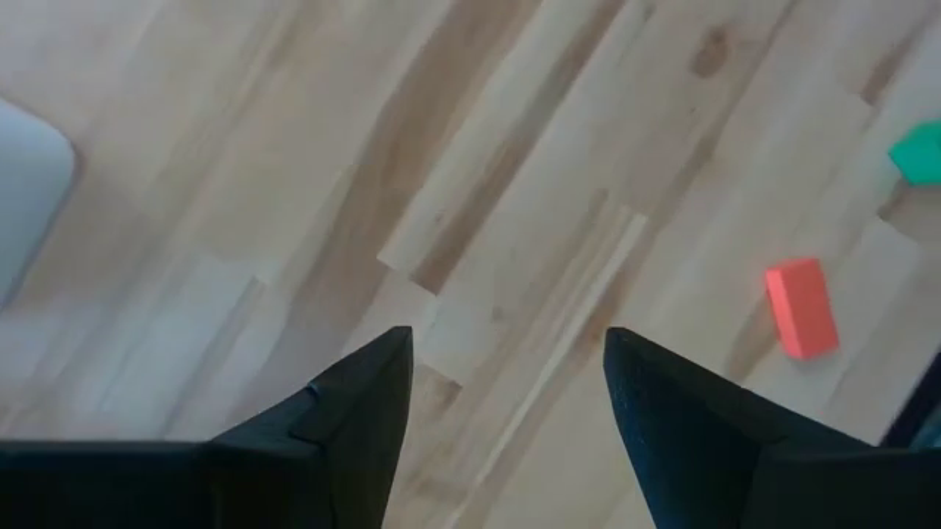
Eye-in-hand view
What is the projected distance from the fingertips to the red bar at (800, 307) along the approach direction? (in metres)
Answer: 0.181 metres
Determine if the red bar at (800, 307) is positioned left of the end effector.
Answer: Nope
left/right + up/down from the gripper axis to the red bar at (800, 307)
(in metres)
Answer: Right 0.199 metres, down 0.071 metres
